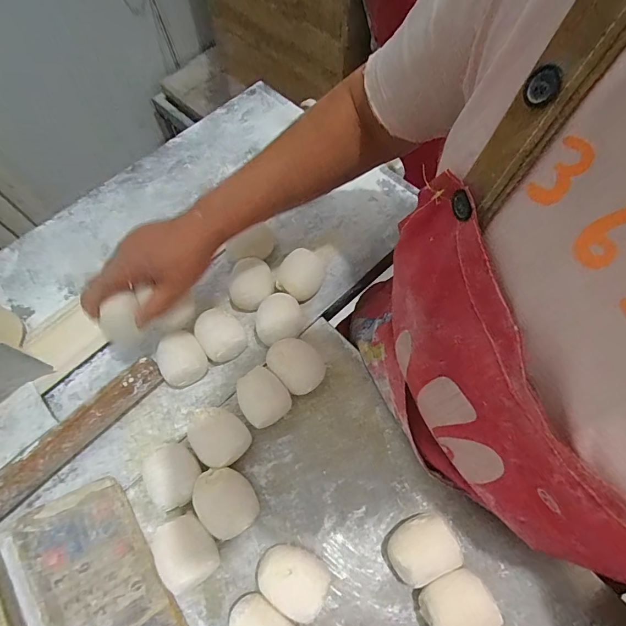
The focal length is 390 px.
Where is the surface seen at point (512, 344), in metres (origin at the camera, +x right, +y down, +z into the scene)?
(0.120, 0.019, 0.234)

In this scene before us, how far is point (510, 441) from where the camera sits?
27.5 cm

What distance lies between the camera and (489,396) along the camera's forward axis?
26.6 cm

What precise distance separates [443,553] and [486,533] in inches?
2.75

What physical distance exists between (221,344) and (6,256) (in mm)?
374

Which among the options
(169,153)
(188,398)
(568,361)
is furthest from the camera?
(169,153)

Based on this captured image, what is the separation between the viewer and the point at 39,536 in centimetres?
34.9

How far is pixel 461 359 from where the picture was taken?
0.277 metres

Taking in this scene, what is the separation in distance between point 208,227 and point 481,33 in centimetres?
26.5

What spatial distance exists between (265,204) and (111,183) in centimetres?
34.3

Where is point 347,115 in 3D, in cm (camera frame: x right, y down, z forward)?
(3.3, -19.0, 37.7)

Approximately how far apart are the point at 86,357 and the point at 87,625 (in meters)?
0.283

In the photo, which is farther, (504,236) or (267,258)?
(267,258)

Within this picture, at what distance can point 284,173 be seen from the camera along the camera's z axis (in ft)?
1.286

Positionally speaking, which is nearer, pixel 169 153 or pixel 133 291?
pixel 133 291

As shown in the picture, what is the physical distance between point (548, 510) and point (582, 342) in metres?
0.146

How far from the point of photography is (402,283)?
31.8cm

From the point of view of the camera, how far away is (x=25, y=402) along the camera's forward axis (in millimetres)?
459

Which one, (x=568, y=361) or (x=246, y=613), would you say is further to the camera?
(x=246, y=613)

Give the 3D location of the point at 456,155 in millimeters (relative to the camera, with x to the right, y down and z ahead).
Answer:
(93, -102, 253)

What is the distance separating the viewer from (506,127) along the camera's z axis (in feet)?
0.727

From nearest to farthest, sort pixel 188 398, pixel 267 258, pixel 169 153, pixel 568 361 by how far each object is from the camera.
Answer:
pixel 568 361 → pixel 188 398 → pixel 267 258 → pixel 169 153

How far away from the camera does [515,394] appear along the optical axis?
0.241 m
